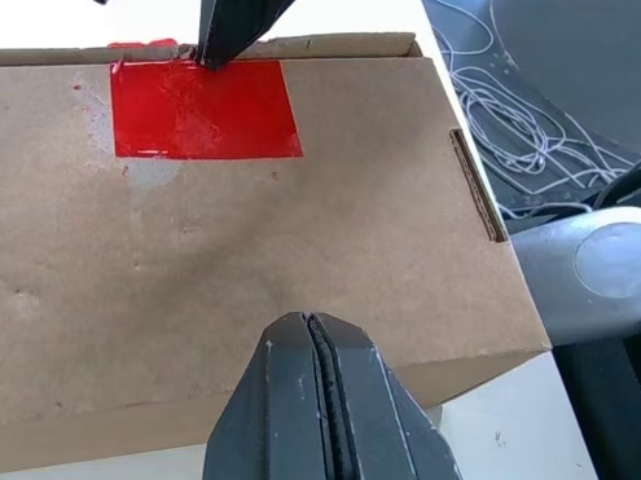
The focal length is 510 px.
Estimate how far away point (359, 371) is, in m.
0.076
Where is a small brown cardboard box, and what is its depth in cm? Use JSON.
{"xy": [67, 299], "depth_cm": 9.2}
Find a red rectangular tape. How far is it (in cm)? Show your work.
Pixel: (176, 109)
Endpoints: (113, 109), (290, 109)
Size in pixels = 290 − 113 = 177 px
Real size ≈ 4.0 cm
Distance from the camera = focal length × real size ÷ size in pixels = 510 × 4.0 ÷ 177 = 11.5 cm
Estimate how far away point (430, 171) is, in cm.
11.5
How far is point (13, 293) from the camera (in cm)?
9.2
